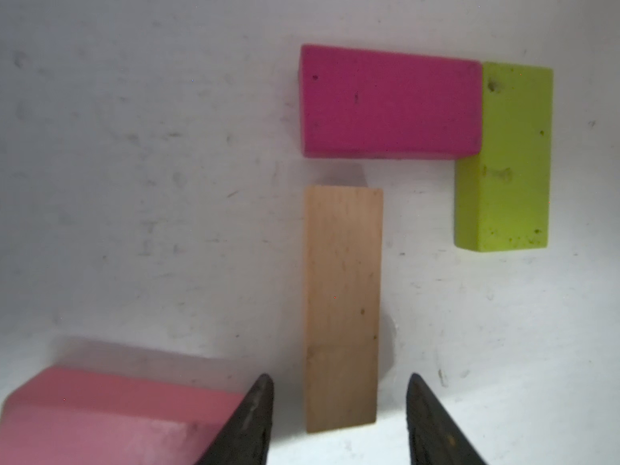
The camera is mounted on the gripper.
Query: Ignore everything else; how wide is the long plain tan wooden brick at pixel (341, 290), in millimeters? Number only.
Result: 25
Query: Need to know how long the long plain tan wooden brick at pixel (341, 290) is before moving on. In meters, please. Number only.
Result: 0.074
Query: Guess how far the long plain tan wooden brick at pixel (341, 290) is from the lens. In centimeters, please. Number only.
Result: 8.5
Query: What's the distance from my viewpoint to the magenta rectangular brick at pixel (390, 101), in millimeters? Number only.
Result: 84
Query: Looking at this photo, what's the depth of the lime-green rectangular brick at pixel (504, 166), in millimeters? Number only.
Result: 94
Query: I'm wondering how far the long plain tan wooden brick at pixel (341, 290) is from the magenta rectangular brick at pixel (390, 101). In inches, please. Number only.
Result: 2.3
